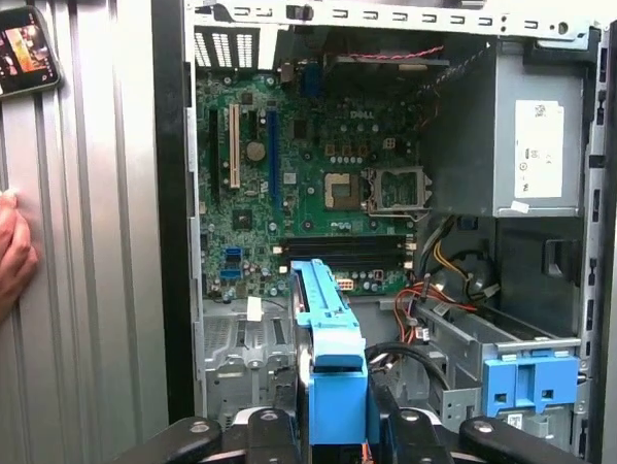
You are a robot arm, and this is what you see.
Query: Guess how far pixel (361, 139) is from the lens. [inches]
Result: It's about 18.2in away.
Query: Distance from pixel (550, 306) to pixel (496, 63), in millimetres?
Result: I get 242mm.
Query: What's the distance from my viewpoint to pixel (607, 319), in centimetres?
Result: I'd estimate 33.9cm.
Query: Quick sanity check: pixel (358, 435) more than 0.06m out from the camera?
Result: Yes
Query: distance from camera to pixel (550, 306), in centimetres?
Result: It's 40.3cm away.
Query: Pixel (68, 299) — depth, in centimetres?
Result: Roughly 44.6cm from the viewpoint.
